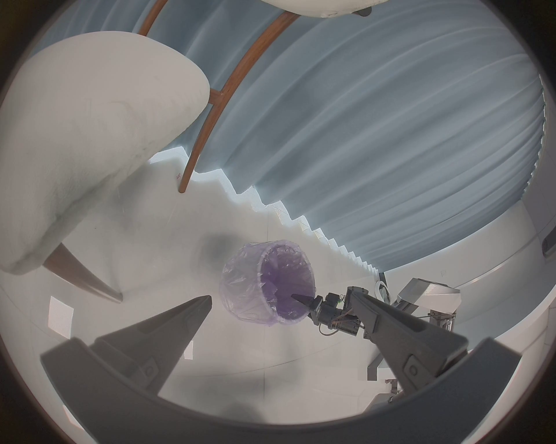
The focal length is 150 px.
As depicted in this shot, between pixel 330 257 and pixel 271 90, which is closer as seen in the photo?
pixel 271 90

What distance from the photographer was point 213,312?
43.3 cm

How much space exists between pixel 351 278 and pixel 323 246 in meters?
0.471

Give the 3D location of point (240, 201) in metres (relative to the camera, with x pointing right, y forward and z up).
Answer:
(-0.182, 0.715, 0.106)

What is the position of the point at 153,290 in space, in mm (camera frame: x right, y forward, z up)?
(-360, 329, -195)

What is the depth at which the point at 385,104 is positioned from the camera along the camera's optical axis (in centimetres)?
34.6

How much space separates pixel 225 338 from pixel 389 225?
47.76 inches

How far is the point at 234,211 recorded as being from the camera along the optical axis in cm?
66.2

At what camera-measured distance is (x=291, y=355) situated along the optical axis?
1.699 ft

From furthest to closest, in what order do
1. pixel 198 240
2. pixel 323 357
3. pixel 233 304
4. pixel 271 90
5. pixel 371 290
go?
pixel 371 290
pixel 323 357
pixel 198 240
pixel 271 90
pixel 233 304

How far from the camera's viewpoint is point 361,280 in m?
1.368

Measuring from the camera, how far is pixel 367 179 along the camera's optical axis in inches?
23.91

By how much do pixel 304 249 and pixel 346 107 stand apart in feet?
2.501

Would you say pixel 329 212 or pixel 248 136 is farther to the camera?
pixel 329 212

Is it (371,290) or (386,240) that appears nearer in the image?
(386,240)

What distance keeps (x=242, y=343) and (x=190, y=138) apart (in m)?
0.784

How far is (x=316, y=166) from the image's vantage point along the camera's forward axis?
56.9 centimetres

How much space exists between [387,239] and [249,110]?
4.505 feet

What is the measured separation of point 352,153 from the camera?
569 mm

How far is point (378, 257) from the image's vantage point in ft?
4.845

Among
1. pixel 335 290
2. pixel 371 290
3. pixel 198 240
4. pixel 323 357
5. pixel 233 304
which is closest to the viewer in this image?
pixel 233 304

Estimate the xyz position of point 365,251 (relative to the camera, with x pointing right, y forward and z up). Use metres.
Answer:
(0.864, 1.349, -0.278)

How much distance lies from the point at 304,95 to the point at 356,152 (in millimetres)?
328
